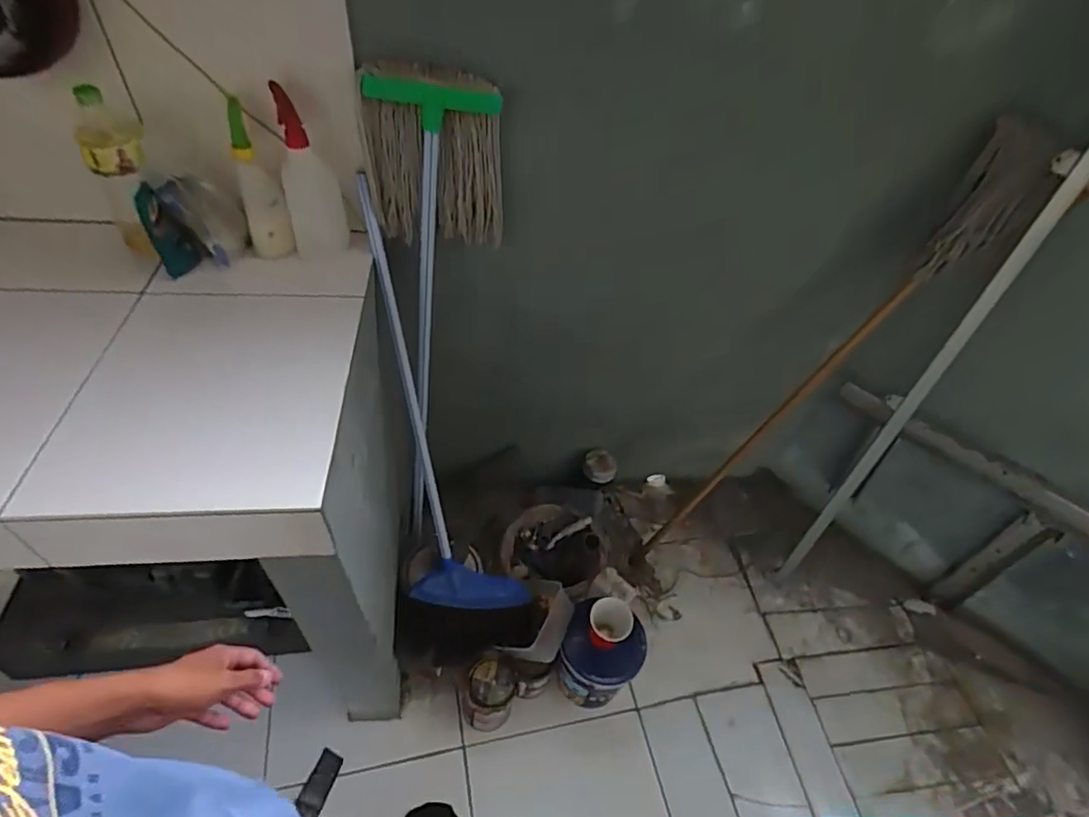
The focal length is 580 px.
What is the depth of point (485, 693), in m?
1.201
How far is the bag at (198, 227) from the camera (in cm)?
88.1
